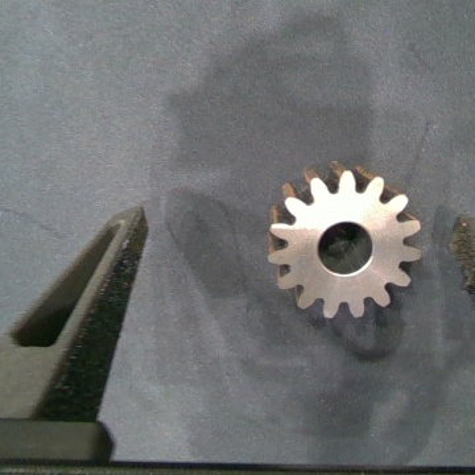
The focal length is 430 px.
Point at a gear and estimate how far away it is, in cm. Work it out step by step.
Location: (338, 251)
Edges: (344, 168), (344, 301)
Size in pixels = 301 − 168 = 133 px
Actual size ≈ 3.8 cm
Depth = focal length × actual size ÷ size in pixels = 430 × 3.8 ÷ 133 = 12.3 cm
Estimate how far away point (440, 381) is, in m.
0.157
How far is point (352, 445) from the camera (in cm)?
16.5
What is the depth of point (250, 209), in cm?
14.0
